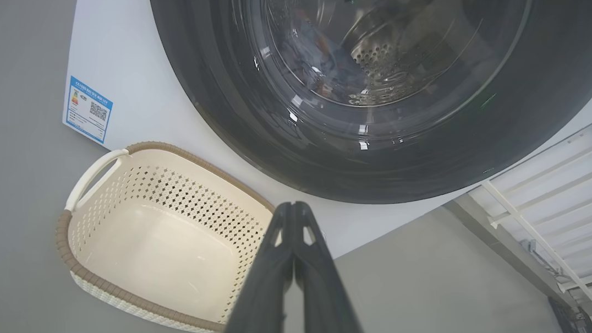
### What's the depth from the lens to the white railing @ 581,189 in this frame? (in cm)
~119 cm

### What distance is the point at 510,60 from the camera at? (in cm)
~27 cm

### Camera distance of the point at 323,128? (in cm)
~38 cm

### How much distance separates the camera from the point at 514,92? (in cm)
~28 cm

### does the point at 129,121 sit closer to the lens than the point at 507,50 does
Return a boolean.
false

